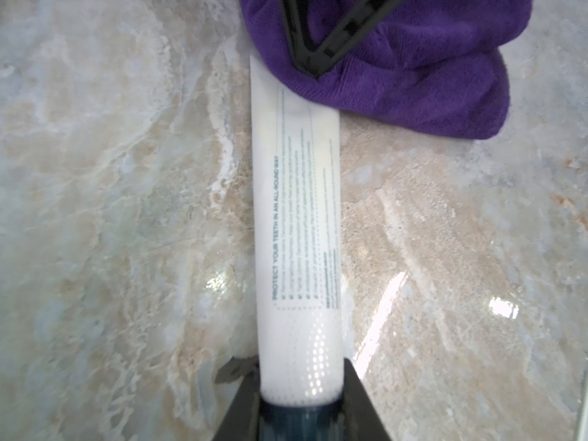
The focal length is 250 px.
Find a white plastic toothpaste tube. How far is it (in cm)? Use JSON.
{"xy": [295, 126], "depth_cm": 11.7}
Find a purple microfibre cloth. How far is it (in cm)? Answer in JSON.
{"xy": [422, 76], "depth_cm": 13.1}
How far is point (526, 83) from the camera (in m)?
0.172
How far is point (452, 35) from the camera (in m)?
0.120
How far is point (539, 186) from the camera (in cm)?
15.1
